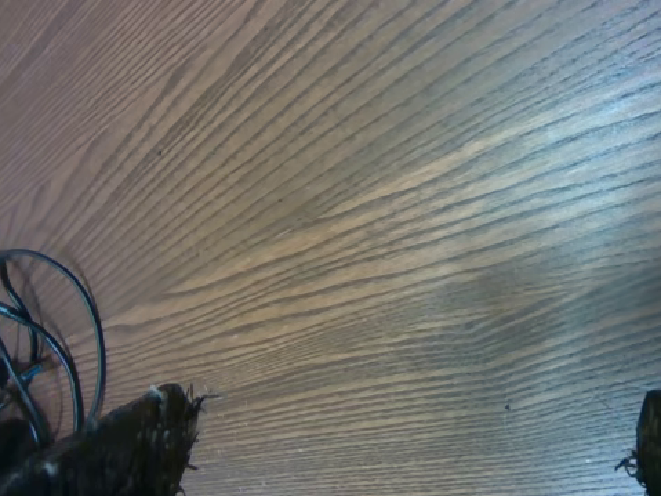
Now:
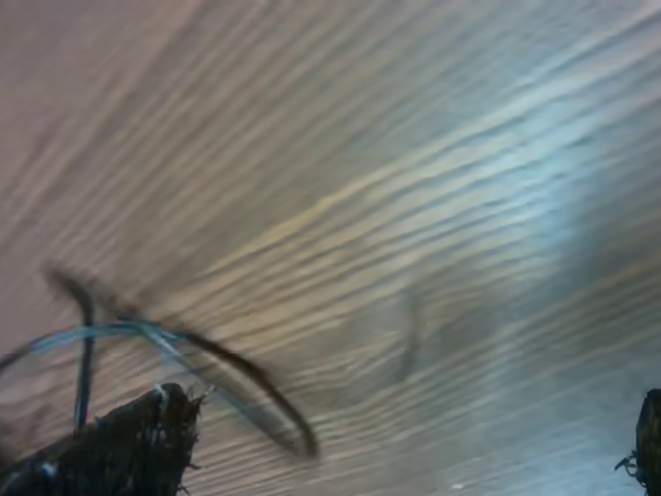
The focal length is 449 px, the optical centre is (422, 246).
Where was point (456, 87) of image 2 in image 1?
[645, 24]
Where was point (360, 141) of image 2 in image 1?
[521, 82]
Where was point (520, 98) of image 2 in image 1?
out of view
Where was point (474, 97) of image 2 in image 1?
out of view
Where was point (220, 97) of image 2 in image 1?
[365, 30]
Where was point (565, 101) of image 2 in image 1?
out of view
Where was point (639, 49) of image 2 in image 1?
out of view
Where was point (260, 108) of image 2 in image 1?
[408, 43]
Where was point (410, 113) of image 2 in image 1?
[584, 53]
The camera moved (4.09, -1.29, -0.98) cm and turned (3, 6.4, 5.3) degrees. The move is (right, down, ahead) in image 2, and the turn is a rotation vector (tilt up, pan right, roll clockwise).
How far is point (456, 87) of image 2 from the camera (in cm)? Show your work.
Same point in image 1: (645, 24)
Lens distortion: small
Corrected for the turn = (645, 24) rotated by (-3, -6.4, -5.3) degrees = (563, 46)
Parallax in x = 563 - 456 = 107 px
Pixels from centre = 563 - 422 = 141 px
Depth = (focal length · move right - pixels from centre · move ahead) / parallax = (449 · 4.09 - 141 · (-0.98)) / 107 = (1836.41 - (-138.18)) / 107 = 1974.59 / 107 = 18.5 cm
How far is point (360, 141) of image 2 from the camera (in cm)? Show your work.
Same point in image 1: (521, 82)
Lens distortion: small
Corrected for the turn = (521, 82) rotated by (-3, -6.4, -5.3) degrees = (454, 105)
Parallax in x = 454 - 360 = 94 px
Pixels from centre = 454 - 422 = 32 px
Depth = (focal length · move right - pixels from centre · move ahead) / parallax = (449 · 4.09 - 32 · (-0.98)) / 94 = (1836.41 - (-31.36)) / 94 = 1867.77 / 94 = 19.9 cm
